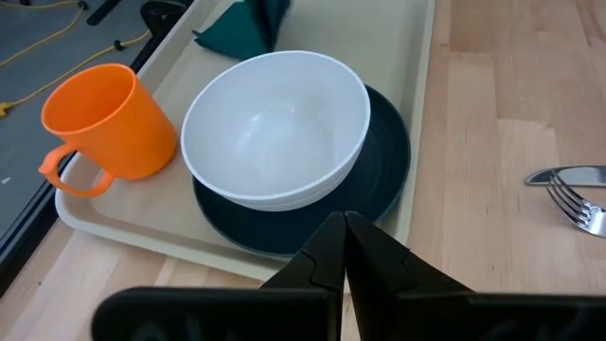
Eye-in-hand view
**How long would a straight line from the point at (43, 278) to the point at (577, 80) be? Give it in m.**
0.550 m

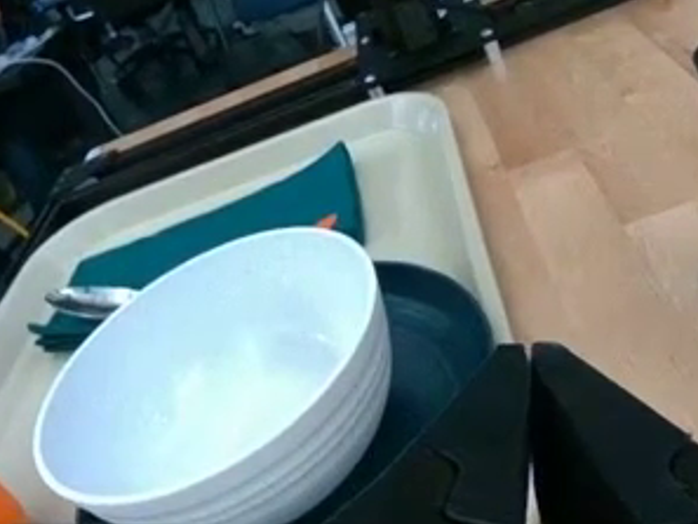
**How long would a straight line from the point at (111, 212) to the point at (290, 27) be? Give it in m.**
2.566 m

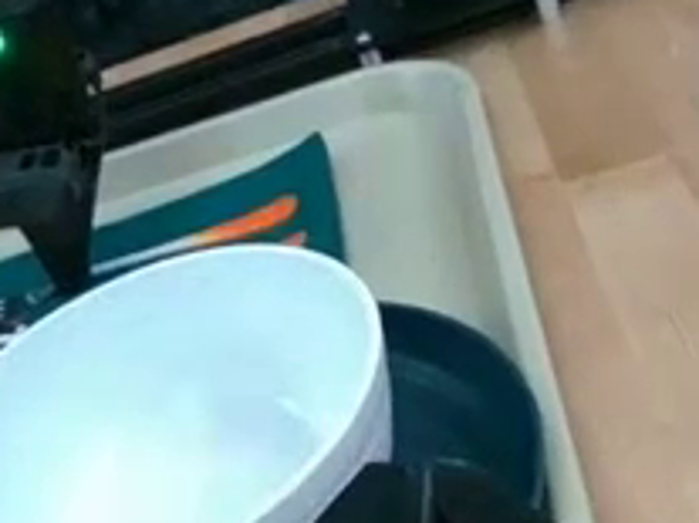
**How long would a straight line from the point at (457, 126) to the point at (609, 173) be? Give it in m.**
0.085 m

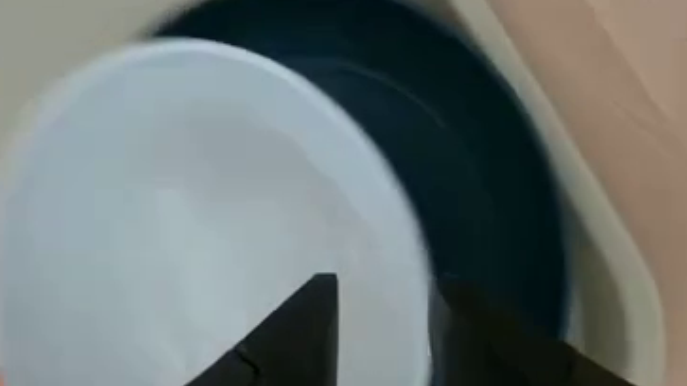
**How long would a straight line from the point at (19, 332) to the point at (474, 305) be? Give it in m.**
0.165 m

